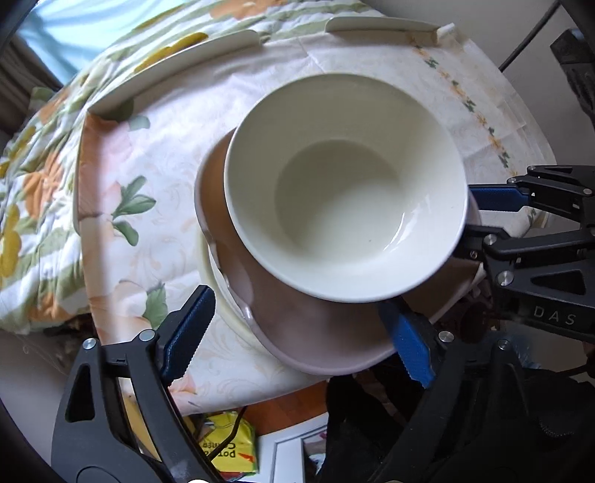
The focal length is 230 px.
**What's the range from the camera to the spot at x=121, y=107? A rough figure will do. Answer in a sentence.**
Relative to the camera, the spot at x=121, y=107 sits at a depth of 22cm.

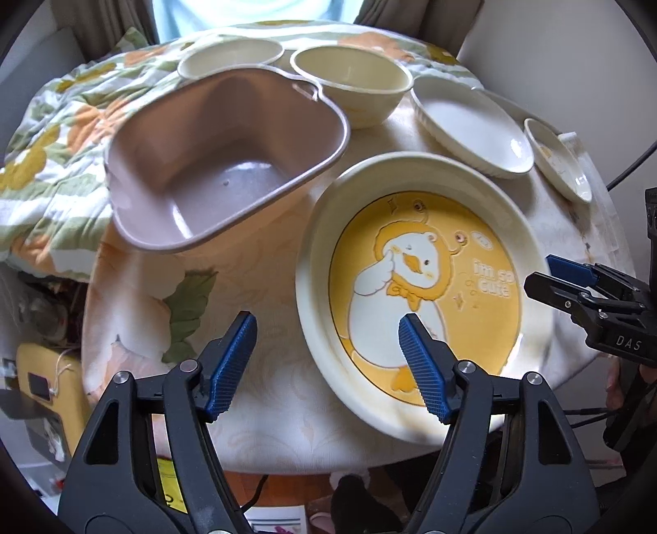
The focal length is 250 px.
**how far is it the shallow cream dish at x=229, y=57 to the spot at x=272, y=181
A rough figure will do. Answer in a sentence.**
distance from the shallow cream dish at x=229, y=57 to the spot at x=272, y=181 is roughly 18cm

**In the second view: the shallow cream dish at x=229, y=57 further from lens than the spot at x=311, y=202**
Yes

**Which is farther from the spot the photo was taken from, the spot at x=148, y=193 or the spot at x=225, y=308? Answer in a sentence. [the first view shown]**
Between the spot at x=148, y=193 and the spot at x=225, y=308, the object deeper in the scene is the spot at x=148, y=193.

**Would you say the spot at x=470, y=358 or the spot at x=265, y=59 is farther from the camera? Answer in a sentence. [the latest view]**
Between the spot at x=470, y=358 and the spot at x=265, y=59, the greater distance from the camera belongs to the spot at x=265, y=59.

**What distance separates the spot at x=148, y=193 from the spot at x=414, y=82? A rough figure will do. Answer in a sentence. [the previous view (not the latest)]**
The spot at x=148, y=193 and the spot at x=414, y=82 sit about 34cm from each other.

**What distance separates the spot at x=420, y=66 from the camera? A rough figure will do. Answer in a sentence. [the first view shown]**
Seen from the camera, the spot at x=420, y=66 lies at a depth of 22cm.

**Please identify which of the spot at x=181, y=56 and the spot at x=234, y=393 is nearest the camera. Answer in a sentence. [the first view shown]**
Between the spot at x=181, y=56 and the spot at x=234, y=393, the one that comes first in depth is the spot at x=234, y=393.

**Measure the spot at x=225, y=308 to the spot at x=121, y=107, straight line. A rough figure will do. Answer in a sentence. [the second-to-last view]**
The distance from the spot at x=225, y=308 to the spot at x=121, y=107 is 32cm.

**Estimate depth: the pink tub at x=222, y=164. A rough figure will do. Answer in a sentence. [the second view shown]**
Looking through the camera, the pink tub at x=222, y=164 is about 18cm away.

